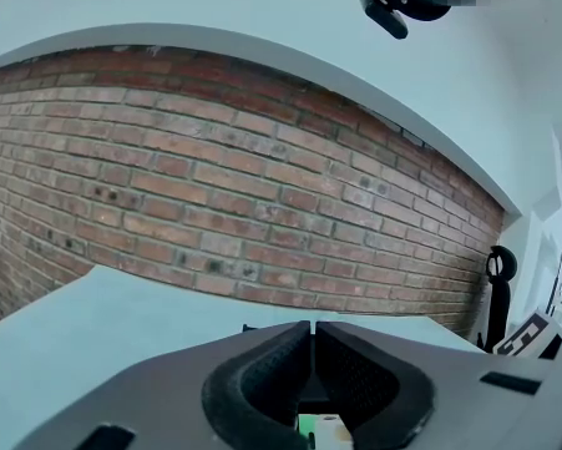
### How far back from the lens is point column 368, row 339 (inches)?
The depth is 2.9 inches.

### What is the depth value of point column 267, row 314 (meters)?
Close to 0.475 meters.

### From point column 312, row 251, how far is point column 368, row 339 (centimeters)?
approx 46.8 centimeters

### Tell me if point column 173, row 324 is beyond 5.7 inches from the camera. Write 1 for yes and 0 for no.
1

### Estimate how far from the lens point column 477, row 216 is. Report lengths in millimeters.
The camera is 648 millimeters from point column 477, row 216.

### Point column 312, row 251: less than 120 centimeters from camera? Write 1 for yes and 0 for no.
1

